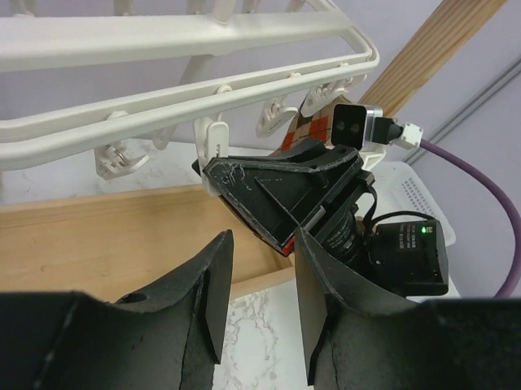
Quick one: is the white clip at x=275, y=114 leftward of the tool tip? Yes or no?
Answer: no
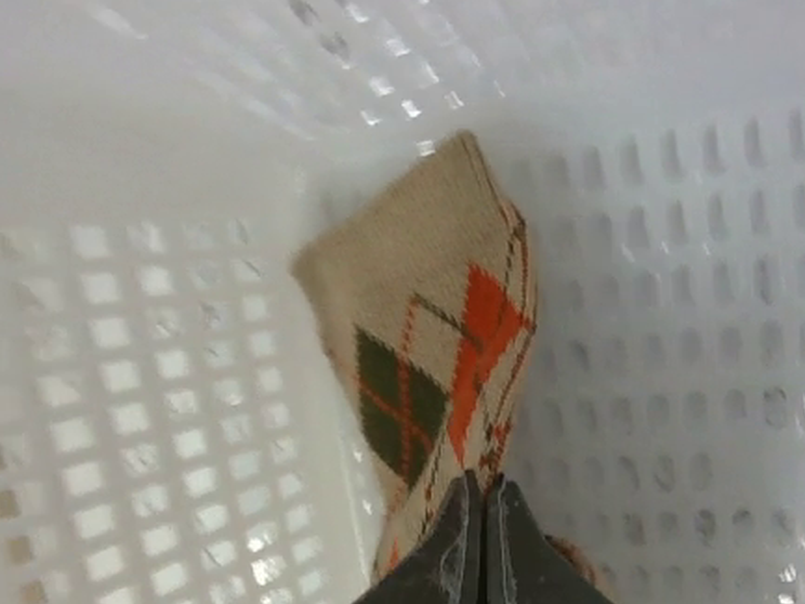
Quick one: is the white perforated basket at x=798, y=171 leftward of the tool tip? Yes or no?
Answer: no
